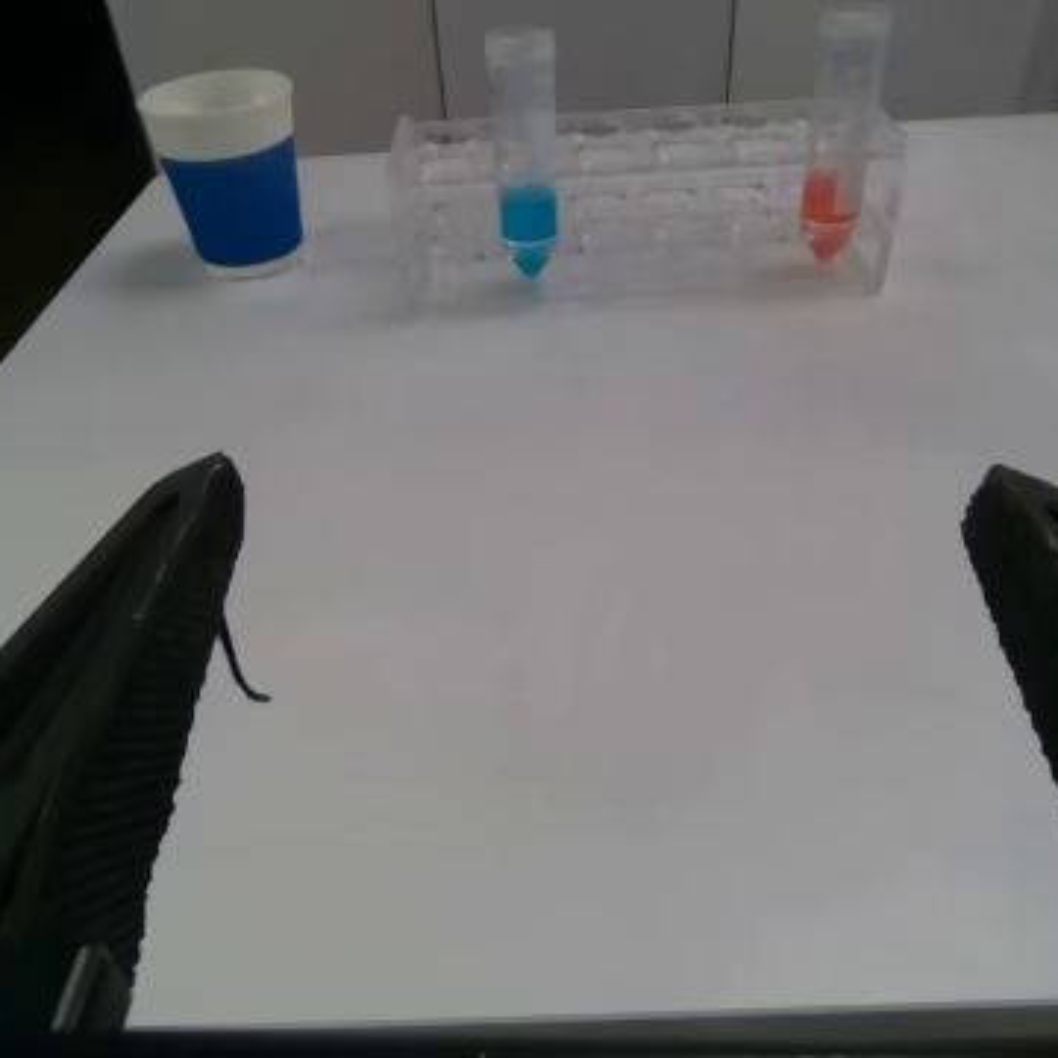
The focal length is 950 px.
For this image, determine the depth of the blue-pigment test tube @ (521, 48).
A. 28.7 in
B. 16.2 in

B

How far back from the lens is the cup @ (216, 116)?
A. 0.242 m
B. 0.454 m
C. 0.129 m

B

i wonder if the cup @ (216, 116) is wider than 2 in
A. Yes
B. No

A

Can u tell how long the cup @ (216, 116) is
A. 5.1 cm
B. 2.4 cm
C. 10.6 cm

C

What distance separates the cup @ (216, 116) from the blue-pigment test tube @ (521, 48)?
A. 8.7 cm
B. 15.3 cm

B

